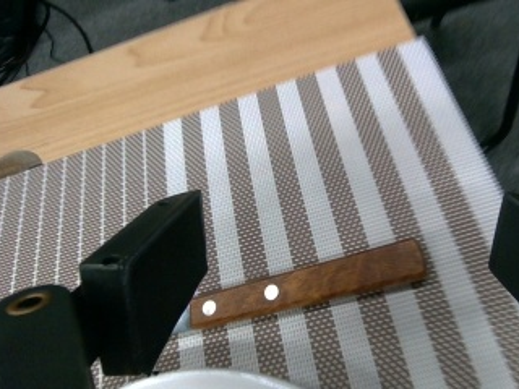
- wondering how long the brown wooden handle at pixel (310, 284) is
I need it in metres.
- 0.098 metres, roughly.
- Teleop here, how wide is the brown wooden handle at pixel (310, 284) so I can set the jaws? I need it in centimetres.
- Roughly 1.5 centimetres.
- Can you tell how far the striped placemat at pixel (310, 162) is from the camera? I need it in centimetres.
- Roughly 17.2 centimetres from the viewpoint.
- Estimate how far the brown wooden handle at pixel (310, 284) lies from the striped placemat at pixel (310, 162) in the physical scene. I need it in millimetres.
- 60 millimetres or so.
